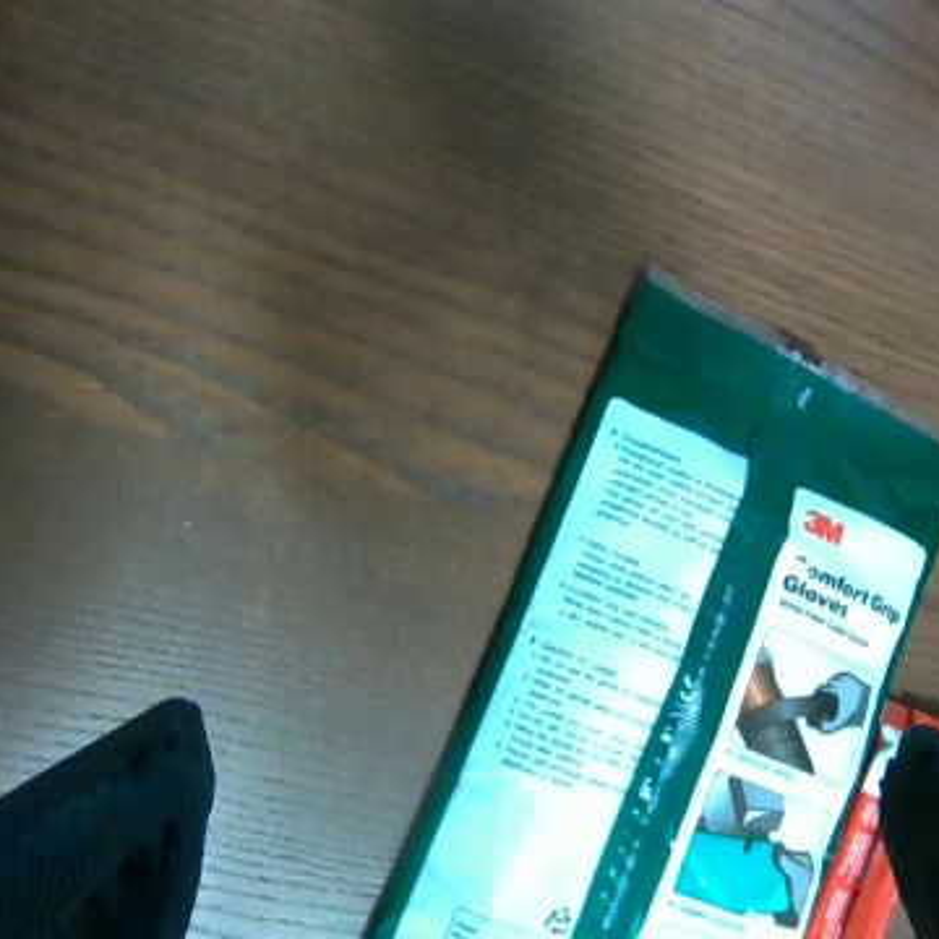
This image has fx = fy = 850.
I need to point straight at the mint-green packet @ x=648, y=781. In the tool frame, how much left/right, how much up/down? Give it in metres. right: 0.033 m and down: 0.125 m
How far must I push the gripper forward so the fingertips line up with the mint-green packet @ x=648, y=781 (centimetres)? around 11.8 cm
